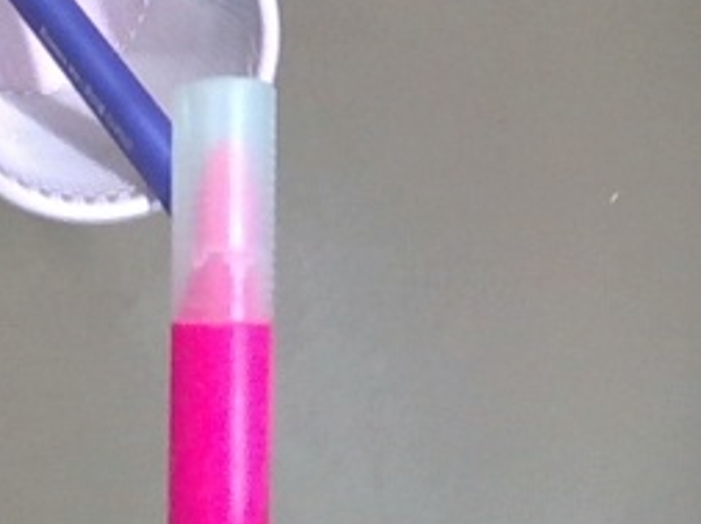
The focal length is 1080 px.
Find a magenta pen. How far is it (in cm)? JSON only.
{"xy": [220, 353], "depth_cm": 14.7}
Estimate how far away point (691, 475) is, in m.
0.627
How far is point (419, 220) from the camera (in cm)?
45.8
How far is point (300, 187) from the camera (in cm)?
42.5
